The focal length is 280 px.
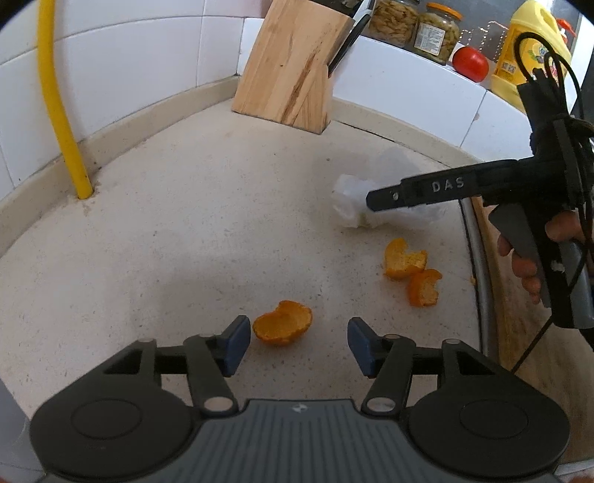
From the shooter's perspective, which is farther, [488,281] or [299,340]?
[488,281]

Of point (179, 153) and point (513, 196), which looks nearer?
point (513, 196)

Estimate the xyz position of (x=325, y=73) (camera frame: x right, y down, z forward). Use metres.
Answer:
(0.038, -0.260, 0.331)

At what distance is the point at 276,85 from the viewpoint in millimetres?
353

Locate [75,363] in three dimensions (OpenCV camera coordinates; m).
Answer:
(-0.143, 0.069, 0.124)

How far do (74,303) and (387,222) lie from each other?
0.284m

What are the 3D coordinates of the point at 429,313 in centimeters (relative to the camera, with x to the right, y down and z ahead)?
(10.8, 4.7, 20.6)

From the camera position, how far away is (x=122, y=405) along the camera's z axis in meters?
0.051

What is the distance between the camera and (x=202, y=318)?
169mm

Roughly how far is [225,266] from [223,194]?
3.50 inches

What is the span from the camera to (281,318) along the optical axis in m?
0.168

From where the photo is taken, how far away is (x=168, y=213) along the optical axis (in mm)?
226

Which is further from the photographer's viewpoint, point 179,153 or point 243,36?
point 243,36

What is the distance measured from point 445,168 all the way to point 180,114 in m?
0.448

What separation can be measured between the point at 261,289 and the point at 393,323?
10.1 cm

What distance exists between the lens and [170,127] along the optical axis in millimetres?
339

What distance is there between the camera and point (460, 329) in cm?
20.0

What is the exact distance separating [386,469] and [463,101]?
20.13 inches

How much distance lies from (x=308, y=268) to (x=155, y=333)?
0.123 metres

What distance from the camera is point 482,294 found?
0.224 metres

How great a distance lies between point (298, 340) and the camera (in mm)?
173

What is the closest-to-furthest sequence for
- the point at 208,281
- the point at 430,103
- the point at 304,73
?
the point at 208,281 < the point at 304,73 < the point at 430,103

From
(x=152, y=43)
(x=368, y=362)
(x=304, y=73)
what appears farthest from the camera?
(x=304, y=73)
